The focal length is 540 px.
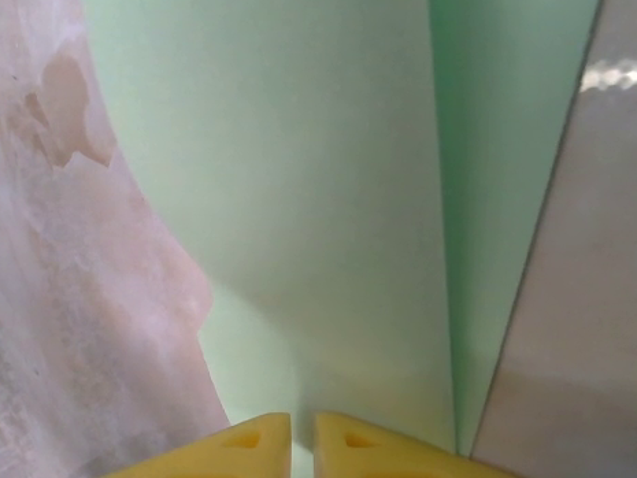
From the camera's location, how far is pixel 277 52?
0.254ft

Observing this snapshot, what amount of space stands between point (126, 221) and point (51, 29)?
1.95 inches

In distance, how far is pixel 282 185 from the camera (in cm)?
8.4

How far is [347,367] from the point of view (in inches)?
3.37

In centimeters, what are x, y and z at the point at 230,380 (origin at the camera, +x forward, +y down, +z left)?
(10.9, 2.9, 1.8)

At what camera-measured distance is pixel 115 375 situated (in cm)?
15.5

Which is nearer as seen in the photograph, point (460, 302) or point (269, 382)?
point (460, 302)

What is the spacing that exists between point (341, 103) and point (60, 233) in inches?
4.53

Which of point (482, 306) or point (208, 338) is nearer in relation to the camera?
point (482, 306)

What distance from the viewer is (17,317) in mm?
212

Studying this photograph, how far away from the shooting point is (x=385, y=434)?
0.264 feet

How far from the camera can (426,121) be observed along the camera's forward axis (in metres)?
0.07

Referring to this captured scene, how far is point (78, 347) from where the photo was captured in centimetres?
17.0

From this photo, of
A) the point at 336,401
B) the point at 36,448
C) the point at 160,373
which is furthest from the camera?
the point at 36,448

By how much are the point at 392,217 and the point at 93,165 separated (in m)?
0.09

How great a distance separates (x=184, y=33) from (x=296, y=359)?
0.194 feet

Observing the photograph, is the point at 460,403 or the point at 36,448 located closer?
the point at 460,403

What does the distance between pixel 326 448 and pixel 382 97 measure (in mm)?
49

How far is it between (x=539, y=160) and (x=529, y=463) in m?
0.04

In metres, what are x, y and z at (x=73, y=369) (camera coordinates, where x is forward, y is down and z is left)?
(0.180, 0.044, 0.083)

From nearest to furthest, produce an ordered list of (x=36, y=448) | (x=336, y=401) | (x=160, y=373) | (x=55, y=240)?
(x=336, y=401), (x=160, y=373), (x=55, y=240), (x=36, y=448)

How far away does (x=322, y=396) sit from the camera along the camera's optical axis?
91 mm

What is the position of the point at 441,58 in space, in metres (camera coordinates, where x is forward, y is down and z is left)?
(0.061, -0.021, -0.014)
